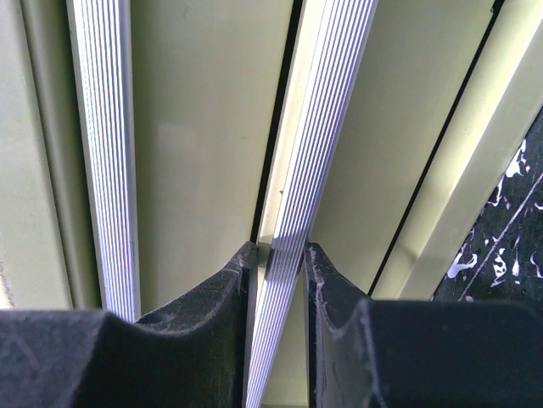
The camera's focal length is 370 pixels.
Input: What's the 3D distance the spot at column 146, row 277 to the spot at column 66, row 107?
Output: About 2.7 in, straight-line.
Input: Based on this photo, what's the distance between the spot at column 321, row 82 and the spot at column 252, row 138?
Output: The distance is about 1.2 in.
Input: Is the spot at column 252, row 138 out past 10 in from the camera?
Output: no
